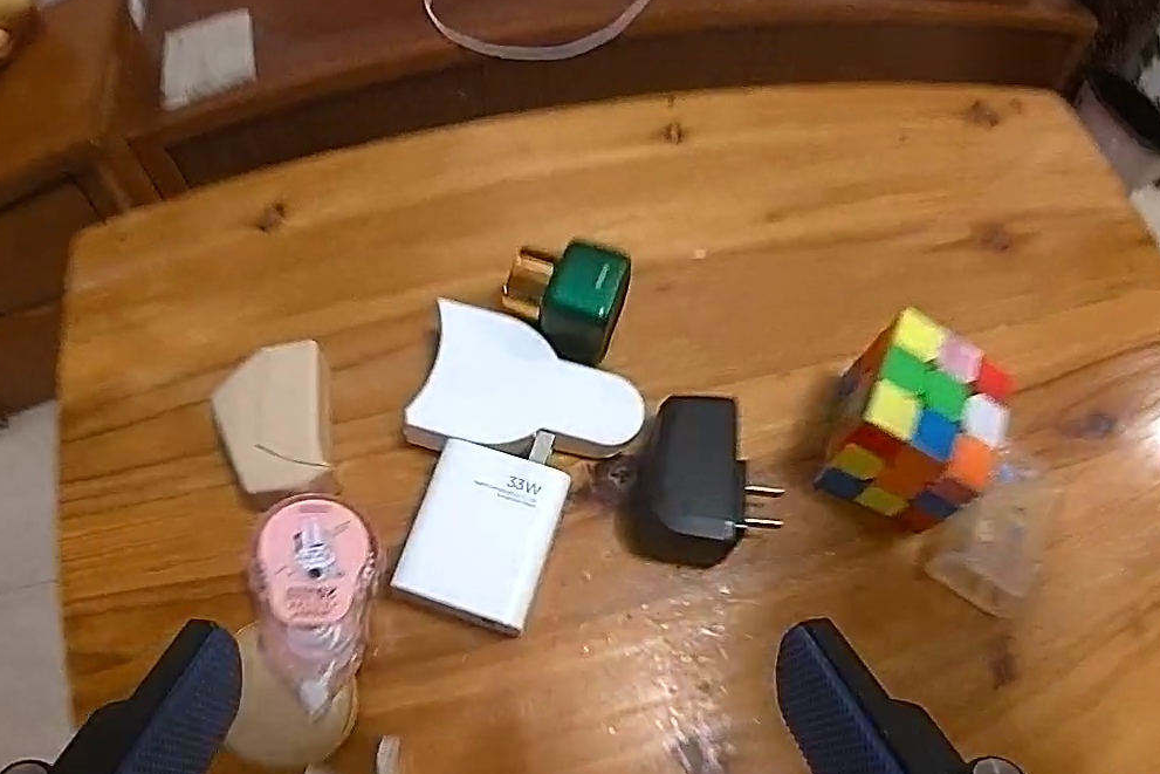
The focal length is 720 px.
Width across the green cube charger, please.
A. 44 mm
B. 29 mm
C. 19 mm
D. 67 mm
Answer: A
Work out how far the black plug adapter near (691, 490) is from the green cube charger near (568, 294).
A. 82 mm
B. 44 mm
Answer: A
